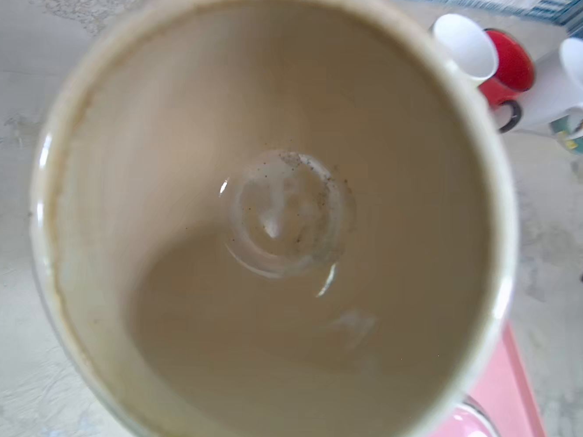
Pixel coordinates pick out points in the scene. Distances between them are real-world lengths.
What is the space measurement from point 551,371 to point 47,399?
546 millimetres

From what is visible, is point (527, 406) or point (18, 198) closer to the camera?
point (18, 198)

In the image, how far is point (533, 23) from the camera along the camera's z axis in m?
0.69

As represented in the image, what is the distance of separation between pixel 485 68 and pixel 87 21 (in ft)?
1.51

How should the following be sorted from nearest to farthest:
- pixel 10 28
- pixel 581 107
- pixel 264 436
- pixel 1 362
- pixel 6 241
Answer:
pixel 264 436, pixel 1 362, pixel 6 241, pixel 10 28, pixel 581 107

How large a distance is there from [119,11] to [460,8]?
1.988 ft

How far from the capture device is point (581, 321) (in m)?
0.46

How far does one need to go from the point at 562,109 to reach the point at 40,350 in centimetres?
64.7

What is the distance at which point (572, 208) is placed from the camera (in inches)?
20.72

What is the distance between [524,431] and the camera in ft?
1.23

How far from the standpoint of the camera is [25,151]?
24.9 cm

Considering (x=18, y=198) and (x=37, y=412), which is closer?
(x=37, y=412)

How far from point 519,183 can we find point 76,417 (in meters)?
0.61

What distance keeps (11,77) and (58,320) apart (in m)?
0.36

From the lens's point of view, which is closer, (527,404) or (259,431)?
(259,431)

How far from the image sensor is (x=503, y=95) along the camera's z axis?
16.21 inches

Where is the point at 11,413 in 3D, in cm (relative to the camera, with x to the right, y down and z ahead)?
(-22.0, 14.5, 19.5)

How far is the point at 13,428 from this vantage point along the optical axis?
7.62 inches

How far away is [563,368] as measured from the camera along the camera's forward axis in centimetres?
42.6

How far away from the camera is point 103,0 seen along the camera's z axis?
0.33m

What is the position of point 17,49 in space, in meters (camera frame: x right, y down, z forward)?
(-0.295, -0.172, 0.272)

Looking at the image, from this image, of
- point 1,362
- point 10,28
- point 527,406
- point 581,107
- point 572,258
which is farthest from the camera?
point 572,258

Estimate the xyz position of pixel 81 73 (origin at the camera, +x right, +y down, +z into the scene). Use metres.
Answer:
(-0.038, -0.025, 0.048)
